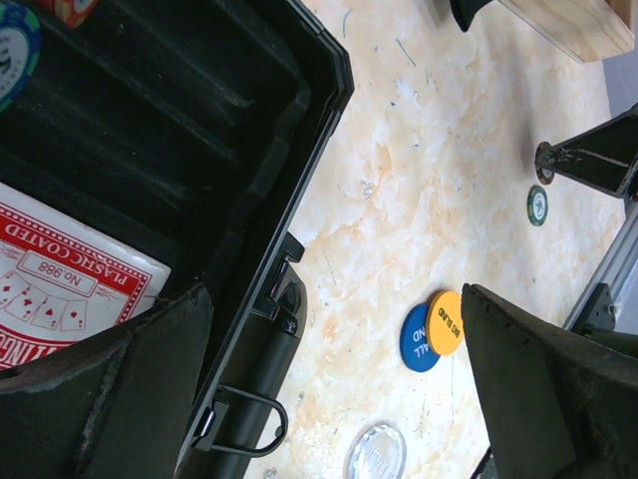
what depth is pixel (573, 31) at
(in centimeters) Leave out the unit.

40.4

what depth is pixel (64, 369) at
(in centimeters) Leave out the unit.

7.9

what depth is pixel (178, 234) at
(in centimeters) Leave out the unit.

17.5

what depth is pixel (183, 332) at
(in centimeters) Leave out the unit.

12.4

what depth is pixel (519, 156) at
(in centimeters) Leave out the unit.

39.2

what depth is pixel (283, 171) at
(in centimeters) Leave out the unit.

17.9

